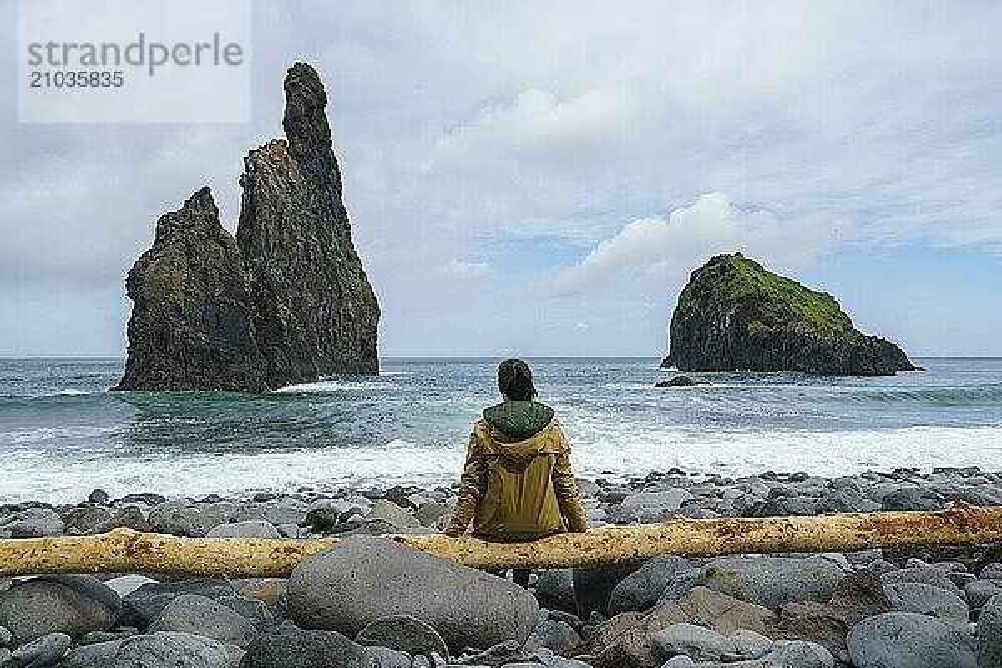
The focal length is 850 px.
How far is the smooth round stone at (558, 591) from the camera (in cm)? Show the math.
Endpoints: (556, 569), (556, 610)
True size ≈ 27.8 cm
Size in the image = 610 − 569 = 41 px
Distance from the camera = focal length × true size ÷ size in the image = 850 × 27.8 ÷ 41 = 576.3 cm
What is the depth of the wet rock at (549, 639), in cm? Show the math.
Endpoints: (532, 633), (581, 642)
True size ≈ 29.1 cm
Size in the image = √((581 − 532)² + (642 − 633)²) = 50 px
Distance from the camera = focal length × true size ÷ size in the image = 850 × 29.1 ÷ 50 = 494.7 cm
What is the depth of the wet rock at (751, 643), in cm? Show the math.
Endpoints: (731, 635), (769, 651)
True size ≈ 20.5 cm
Size in the image = √((769 − 731)² + (651 − 635)²) = 41 px
Distance from the camera = focal length × true size ÷ size in the image = 850 × 20.5 ÷ 41 = 425.0 cm
